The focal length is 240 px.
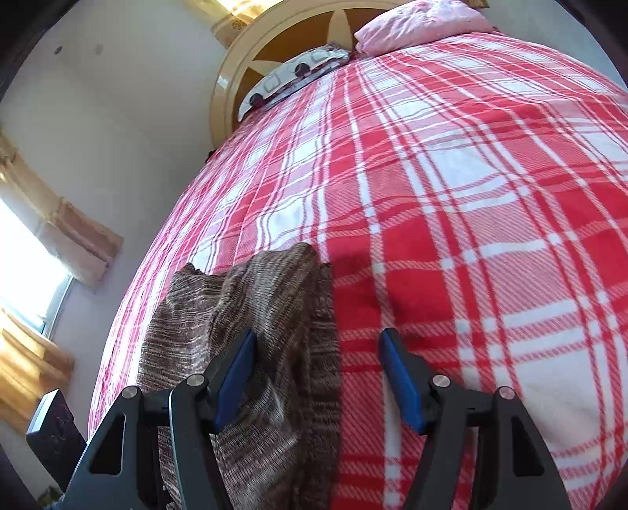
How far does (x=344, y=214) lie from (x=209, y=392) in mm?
149

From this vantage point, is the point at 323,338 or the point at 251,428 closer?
the point at 251,428

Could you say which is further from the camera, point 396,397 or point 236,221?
point 236,221

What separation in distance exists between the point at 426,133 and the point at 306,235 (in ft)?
0.485

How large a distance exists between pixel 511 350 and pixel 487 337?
0.013m

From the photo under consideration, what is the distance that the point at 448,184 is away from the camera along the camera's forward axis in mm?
136

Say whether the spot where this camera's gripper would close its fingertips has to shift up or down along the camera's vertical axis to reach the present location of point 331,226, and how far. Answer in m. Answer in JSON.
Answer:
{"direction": "up", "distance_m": 0.069}

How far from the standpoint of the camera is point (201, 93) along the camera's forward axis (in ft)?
3.975

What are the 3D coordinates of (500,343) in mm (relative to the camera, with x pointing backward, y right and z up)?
(-76, 77, -31)

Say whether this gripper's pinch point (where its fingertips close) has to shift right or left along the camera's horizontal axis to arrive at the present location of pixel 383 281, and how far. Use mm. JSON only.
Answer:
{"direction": "right", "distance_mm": 36}

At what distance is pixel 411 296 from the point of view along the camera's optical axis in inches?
4.52

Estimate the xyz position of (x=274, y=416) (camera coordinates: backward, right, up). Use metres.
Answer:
(-0.098, -0.020, -0.069)

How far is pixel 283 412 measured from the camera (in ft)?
0.321

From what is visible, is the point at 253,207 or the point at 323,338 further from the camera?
the point at 253,207

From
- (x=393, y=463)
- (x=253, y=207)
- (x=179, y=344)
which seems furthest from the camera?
(x=253, y=207)

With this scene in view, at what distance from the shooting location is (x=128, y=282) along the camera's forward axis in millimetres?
1242

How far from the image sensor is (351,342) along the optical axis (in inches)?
4.75

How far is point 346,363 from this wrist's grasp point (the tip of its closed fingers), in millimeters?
23

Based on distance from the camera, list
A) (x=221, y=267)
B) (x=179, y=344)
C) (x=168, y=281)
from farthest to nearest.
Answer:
(x=168, y=281) > (x=221, y=267) > (x=179, y=344)

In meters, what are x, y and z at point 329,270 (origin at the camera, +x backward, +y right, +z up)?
(-0.156, 0.008, 0.000)

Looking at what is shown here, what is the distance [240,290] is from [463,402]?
132 mm

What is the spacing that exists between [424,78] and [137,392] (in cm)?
47.8

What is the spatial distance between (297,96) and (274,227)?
0.827m

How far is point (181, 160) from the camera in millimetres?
1677

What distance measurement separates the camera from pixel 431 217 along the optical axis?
0.432ft

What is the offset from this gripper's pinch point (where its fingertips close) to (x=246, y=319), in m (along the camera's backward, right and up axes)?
(0.000, -0.040, 0.009)

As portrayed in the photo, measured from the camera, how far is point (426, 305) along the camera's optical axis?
0.352ft
